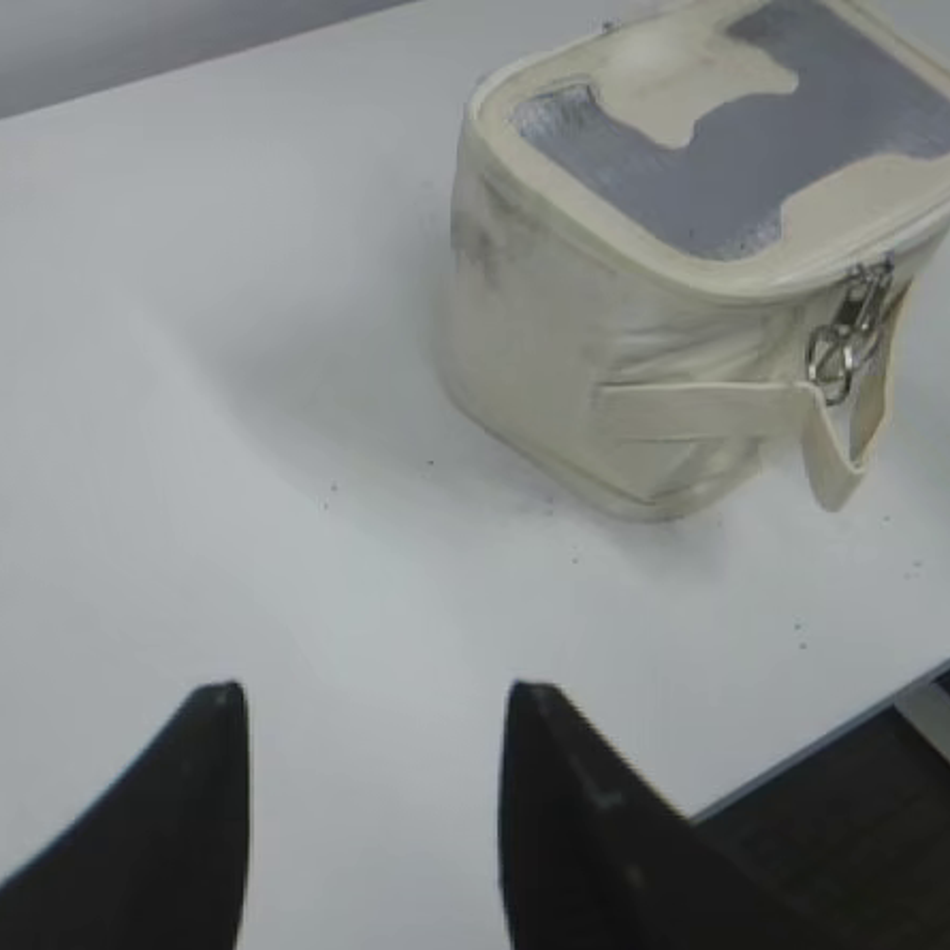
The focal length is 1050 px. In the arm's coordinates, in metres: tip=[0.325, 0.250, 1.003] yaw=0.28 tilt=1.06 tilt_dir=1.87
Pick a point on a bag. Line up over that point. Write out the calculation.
Bag: at (586, 363)
Where the gripper would land: below the image
Error right in the image ≈ 0.079 m
Error up in the image ≈ 0.231 m
Image right, in the arm's axes = (cos(yaw), sin(yaw)) = (cos(0.28), sin(0.28)) = (0.961, 0.276)
Image up, in the arm's axes = (-sin(yaw), cos(yaw)) = (-0.276, 0.961)
Move = error right × image right + error up × image up = 0.079 × (0.961, 0.276) + 0.231 × (-0.276, 0.961) = (0.012, 0.244) m
Target = tip + move = (0.325, 0.250) + (0.012, 0.244) = (0.337, 0.494) m
Distance to move = √(0.012² + 0.244²) = 0.244 m
Already lined up (within 0.02 m)? 0.244 ≥ 0.02, so no
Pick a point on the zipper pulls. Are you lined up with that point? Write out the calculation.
Zipper pulls: at (842, 342)
Where the gripper would land: below the image
Error right in the image ≈ 0.168 m
Error up in the image ≈ 0.229 m
Image right, in the arm's axes = (cos(yaw), sin(yaw)) = (cos(0.28), sin(0.28)) = (0.961, 0.276)
Image up, in the arm's axes = (-sin(yaw), cos(yaw)) = (-0.276, 0.961)
Move = error right × image right + error up × image up = 0.168 × (0.961, 0.276) + 0.229 × (-0.276, 0.961) = (0.098, 0.266) m
Target = tip + move = (0.325, 0.250) + (0.098, 0.266) = (0.423, 0.516) m
Distance to move = √(0.098² + 0.266²) = 0.283 m
Lined up (within 0.02 m)? 0.283 ≥ 0.02, so no
